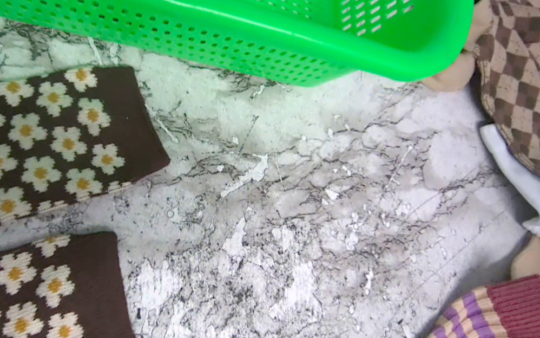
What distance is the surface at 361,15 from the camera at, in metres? Close to 0.300m.
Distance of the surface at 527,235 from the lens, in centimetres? I'd say 40.6cm.
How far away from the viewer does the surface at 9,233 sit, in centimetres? Maybe 17.3cm.
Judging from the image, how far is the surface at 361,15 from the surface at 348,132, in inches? About 3.2in apart.
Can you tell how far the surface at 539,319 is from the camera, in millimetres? Roughly 331mm from the viewpoint.
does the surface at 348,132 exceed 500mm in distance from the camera No
